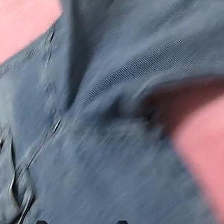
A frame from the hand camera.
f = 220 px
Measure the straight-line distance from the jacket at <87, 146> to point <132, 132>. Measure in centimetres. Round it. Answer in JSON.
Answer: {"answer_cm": 3}
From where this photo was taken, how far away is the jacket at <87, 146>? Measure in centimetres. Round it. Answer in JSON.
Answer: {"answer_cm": 15}
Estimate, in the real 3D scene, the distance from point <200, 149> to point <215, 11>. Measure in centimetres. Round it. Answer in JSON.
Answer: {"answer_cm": 13}
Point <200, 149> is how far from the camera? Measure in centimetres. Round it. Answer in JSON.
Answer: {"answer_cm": 13}
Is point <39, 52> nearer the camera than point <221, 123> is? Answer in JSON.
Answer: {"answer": false}
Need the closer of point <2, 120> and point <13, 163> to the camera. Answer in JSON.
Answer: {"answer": "point <13, 163>"}
